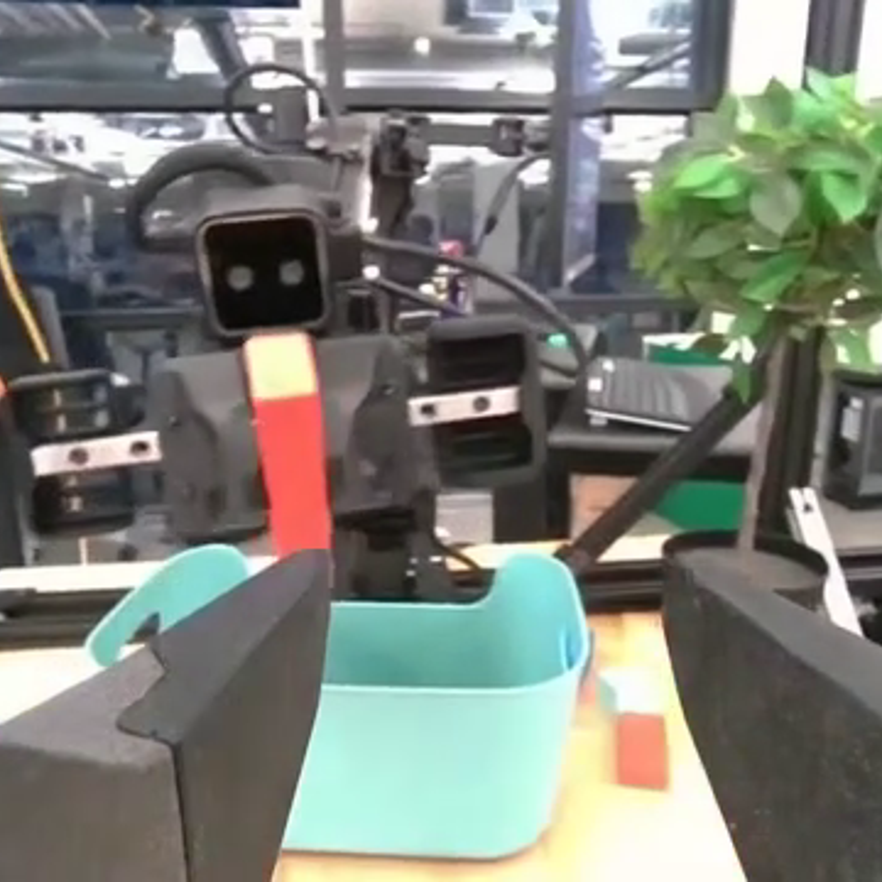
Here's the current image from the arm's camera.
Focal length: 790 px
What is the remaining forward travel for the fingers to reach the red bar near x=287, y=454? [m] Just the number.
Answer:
0.092
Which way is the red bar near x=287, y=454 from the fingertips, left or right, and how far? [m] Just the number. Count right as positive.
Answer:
-0.045
